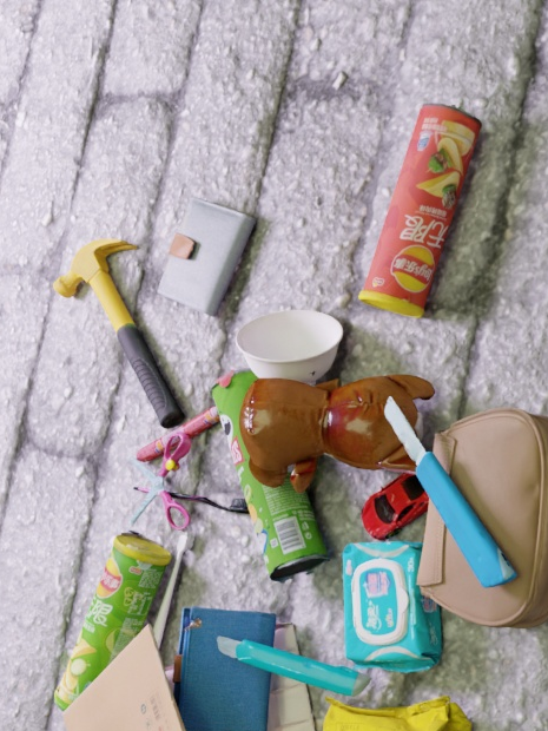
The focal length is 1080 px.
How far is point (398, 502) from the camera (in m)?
1.109
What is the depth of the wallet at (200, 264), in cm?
132.6
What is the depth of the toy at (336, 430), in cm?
111.9
